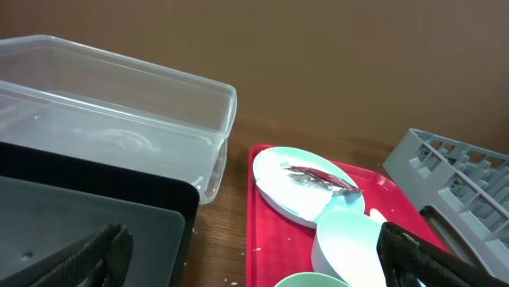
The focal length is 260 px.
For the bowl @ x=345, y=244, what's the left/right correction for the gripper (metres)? 0.117 right
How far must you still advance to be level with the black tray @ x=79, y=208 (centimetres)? 14.4
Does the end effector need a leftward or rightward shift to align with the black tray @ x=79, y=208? left
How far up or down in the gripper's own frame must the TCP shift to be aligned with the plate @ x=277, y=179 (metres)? 0.153 down
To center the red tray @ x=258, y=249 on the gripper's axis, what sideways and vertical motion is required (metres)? 0.005 right, 0.167 down
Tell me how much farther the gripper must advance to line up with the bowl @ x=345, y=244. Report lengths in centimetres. 17.0
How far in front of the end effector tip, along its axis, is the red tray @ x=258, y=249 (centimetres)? 14.3
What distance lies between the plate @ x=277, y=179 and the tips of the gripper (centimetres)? 30.9
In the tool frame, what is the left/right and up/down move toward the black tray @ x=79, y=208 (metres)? 0.187 left, 0.110 down
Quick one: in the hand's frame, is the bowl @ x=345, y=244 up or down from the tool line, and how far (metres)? 0.188 down
